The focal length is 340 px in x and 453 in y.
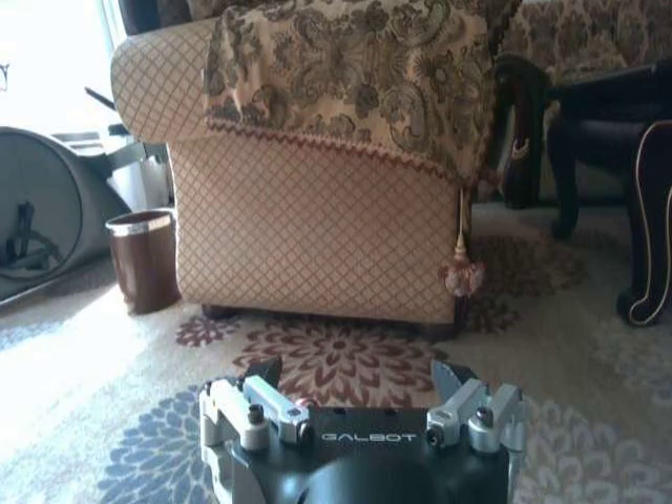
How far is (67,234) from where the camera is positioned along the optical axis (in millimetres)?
1538

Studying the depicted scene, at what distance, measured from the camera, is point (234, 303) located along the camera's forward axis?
1.033m

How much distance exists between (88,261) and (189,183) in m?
1.051

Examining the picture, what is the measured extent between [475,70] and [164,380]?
882mm

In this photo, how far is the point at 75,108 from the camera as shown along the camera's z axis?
2.339 meters

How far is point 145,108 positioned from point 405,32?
2.134 feet

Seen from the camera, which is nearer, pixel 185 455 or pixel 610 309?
pixel 185 455

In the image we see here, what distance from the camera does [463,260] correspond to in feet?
2.298

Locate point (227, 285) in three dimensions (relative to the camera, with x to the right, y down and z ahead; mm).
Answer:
(-336, 60, 1011)

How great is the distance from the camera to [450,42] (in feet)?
2.080

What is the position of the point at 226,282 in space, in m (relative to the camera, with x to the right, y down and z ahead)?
(-0.339, 0.056, 1.011)

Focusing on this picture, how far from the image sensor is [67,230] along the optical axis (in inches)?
60.50

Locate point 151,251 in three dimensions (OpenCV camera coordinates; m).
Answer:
(-0.646, -0.017, 1.162)

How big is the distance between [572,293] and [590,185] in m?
0.969

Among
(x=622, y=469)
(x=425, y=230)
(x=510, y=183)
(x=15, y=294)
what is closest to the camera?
(x=622, y=469)

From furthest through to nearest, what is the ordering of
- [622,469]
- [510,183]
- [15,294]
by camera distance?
[510,183] → [15,294] → [622,469]

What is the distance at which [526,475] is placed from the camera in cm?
55.9

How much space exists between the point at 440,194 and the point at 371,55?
30.4 centimetres

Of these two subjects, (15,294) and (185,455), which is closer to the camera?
(185,455)

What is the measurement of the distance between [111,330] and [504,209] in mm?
1952

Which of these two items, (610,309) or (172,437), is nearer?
(172,437)

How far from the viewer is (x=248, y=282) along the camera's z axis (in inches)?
38.91

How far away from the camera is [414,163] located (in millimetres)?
649
